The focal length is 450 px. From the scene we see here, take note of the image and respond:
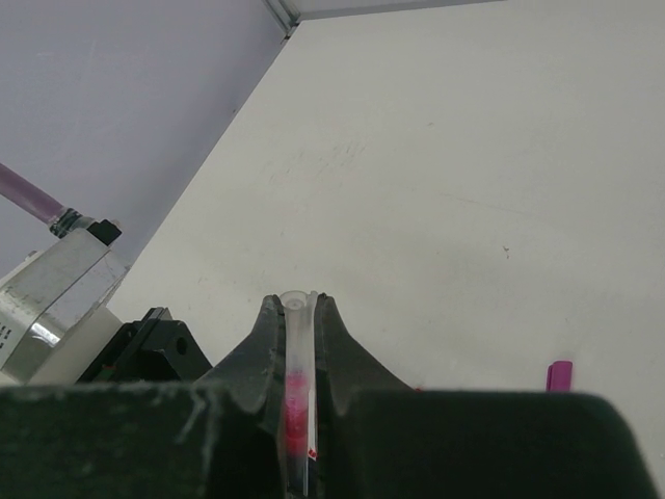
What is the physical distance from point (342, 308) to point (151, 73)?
0.507m

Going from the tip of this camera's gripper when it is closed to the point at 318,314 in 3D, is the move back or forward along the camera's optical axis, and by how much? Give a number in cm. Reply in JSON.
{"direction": "back", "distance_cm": 2.6}

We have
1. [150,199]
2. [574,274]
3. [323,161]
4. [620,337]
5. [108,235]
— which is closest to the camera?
[108,235]

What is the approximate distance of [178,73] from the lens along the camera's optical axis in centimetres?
71.1

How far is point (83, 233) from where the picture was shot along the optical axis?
0.155 meters

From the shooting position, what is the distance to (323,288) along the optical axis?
0.448 meters

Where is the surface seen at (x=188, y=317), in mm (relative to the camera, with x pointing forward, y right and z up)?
(528, -173, -82)

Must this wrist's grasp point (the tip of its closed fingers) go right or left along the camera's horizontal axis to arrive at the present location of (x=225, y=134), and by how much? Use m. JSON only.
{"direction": "left", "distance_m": 0.157}

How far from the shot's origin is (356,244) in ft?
1.487

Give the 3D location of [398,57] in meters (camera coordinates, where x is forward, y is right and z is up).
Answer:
(0.565, 0.081, 0.239)

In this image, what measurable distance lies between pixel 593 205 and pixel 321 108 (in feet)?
1.179

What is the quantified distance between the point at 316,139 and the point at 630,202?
1.140 ft

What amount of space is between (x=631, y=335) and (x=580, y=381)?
1.73 inches

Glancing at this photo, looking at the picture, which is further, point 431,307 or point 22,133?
point 22,133

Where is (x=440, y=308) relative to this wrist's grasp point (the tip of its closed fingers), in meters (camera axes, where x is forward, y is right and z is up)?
(0.228, 0.098, -0.030)

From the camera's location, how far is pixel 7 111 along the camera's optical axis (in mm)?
564

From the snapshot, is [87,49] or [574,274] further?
[87,49]

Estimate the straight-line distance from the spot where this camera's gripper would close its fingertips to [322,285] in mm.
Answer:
301

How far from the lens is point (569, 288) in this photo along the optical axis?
334mm

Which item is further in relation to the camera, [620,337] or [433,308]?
[433,308]

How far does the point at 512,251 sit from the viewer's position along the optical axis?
1.214 feet

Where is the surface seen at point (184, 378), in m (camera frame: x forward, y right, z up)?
(0.197, -0.067, -0.058)

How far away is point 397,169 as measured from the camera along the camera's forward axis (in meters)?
0.475

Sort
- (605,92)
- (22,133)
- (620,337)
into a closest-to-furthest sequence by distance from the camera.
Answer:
(620,337)
(605,92)
(22,133)

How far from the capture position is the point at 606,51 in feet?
1.366

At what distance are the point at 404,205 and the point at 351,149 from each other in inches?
4.70

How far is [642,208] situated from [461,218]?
0.131 meters
